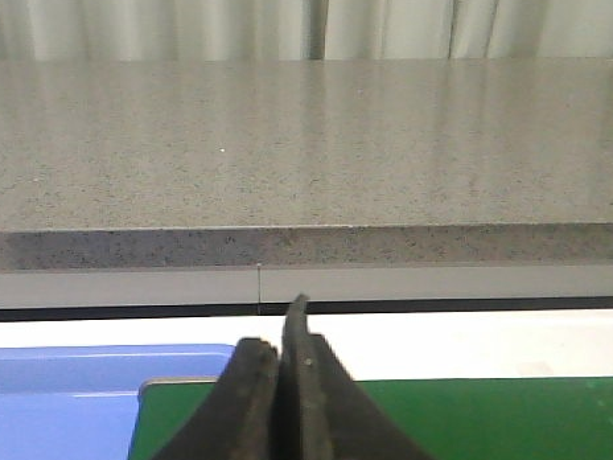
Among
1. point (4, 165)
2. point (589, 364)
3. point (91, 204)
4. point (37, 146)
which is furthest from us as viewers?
point (37, 146)

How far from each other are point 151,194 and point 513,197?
13.50 inches

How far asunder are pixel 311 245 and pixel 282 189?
0.272ft

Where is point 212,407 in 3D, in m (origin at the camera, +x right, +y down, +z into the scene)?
(-0.012, 0.023, 0.085)

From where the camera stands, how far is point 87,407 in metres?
0.493

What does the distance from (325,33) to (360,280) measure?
0.620 metres

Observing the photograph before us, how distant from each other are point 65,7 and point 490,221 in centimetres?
83.9

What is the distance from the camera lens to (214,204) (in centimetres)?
60.5

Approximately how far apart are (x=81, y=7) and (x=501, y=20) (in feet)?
2.320

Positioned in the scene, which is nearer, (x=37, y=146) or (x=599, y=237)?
(x=599, y=237)

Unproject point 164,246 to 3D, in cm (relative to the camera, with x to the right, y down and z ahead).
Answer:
(-12.6, 1.5, 56.8)

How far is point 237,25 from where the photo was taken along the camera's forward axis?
3.571 feet

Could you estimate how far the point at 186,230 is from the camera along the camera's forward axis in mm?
561

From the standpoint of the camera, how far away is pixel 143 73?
3.435ft

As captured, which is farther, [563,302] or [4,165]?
[4,165]

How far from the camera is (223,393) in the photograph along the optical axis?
9.0 centimetres

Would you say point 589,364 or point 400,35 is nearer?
point 589,364

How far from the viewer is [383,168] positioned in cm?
68.2

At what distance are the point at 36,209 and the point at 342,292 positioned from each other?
0.293m

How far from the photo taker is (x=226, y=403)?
0.086 metres

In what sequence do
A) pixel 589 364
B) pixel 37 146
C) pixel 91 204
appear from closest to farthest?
pixel 589 364
pixel 91 204
pixel 37 146

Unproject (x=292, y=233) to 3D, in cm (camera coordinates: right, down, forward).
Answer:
(-1.2, 0.3, 56.9)

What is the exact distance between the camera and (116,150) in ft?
2.396
